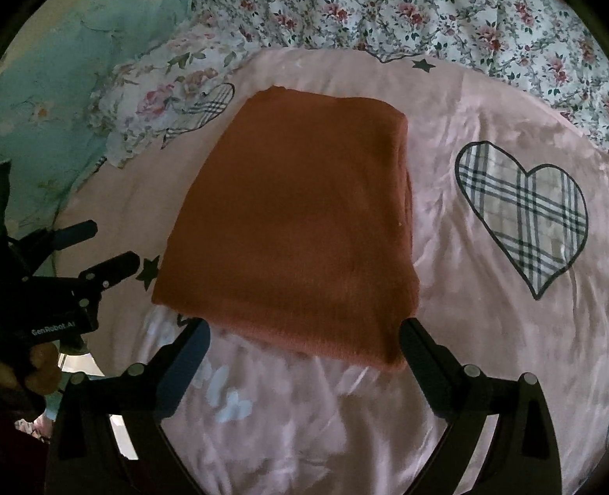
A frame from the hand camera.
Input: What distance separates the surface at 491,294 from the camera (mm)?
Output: 157mm
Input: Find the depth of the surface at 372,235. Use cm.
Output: 17.3cm
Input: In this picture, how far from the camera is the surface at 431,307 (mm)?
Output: 175mm
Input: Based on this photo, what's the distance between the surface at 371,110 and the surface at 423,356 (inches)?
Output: 9.8in
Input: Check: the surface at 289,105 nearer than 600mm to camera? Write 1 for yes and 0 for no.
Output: 1
